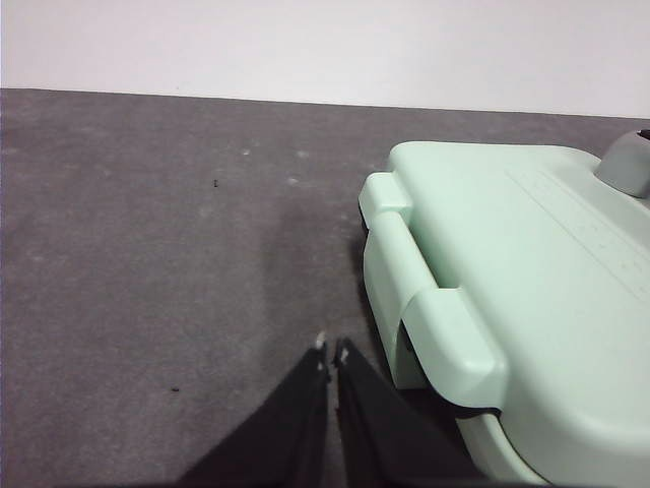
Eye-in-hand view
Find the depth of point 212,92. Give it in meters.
That's 0.671 m.
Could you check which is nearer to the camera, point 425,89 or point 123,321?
Point 123,321 is closer to the camera.
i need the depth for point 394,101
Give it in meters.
Roughly 0.718 m.
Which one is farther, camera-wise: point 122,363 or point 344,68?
Farther: point 344,68
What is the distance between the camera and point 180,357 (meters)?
Maybe 0.264 m.
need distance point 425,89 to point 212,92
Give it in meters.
Somewhere around 0.320 m.
